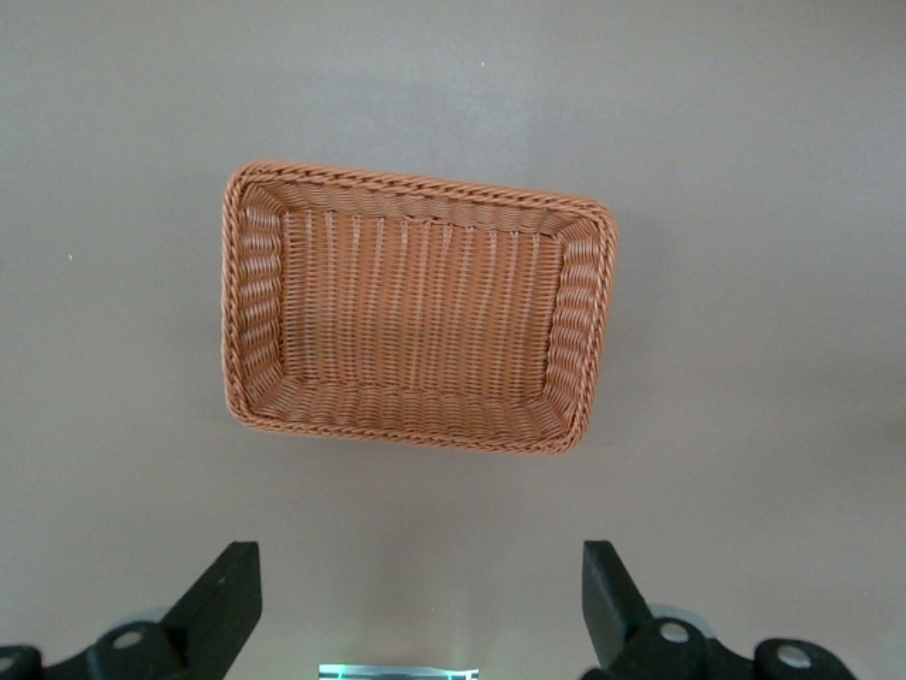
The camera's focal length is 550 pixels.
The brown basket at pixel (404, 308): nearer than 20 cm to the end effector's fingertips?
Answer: no
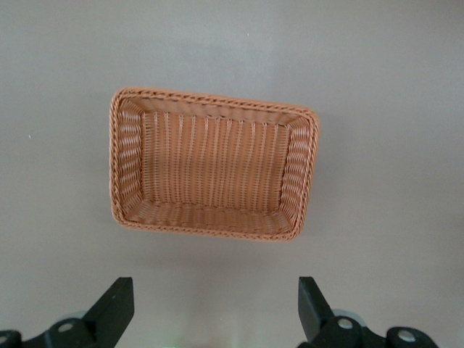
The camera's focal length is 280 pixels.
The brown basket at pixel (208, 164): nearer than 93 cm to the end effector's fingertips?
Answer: yes
